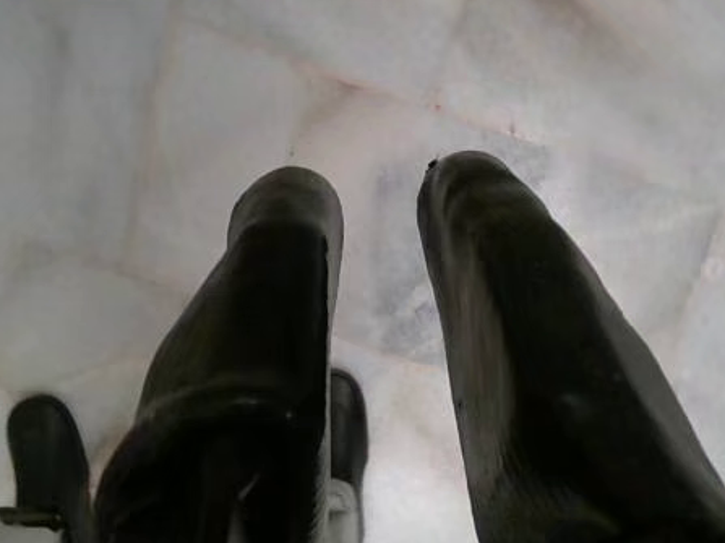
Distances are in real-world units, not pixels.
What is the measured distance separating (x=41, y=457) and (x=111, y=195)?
0.27 meters

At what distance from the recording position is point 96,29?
651mm

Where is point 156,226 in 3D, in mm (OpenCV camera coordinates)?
(-208, -46, 660)

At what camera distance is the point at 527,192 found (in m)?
0.11

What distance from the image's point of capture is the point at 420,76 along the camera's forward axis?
65.3 centimetres

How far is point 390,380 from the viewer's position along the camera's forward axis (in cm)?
66.7

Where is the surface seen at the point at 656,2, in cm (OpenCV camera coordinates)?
(29.6, -27.2, 65.0)

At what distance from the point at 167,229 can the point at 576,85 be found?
0.44 m

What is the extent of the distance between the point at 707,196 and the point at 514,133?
208 mm

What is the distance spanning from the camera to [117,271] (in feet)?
2.17

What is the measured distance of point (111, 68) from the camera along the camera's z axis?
65.3 cm

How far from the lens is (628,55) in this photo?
65.3 centimetres

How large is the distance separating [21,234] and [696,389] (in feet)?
2.33

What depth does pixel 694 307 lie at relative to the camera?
2.196ft

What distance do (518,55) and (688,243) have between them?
258 millimetres

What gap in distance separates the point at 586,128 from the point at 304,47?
0.30 meters

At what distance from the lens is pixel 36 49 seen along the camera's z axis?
653mm

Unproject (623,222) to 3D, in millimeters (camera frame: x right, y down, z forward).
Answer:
(265, -50, 664)
